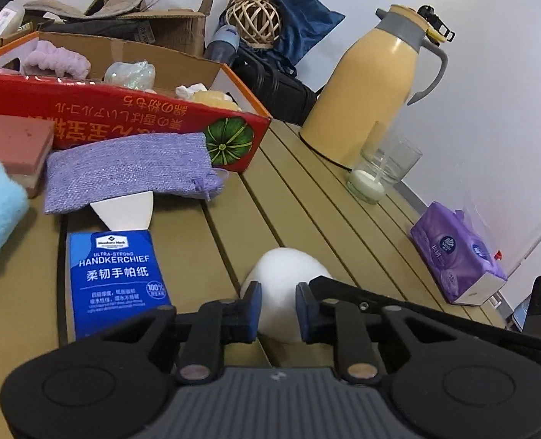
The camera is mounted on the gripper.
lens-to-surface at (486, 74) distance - 114.9 cm
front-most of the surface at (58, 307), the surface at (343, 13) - the surface at (58, 307)
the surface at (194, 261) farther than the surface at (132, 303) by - 7.0 cm
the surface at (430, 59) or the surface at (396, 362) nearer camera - the surface at (396, 362)
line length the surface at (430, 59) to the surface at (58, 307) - 193.8 cm
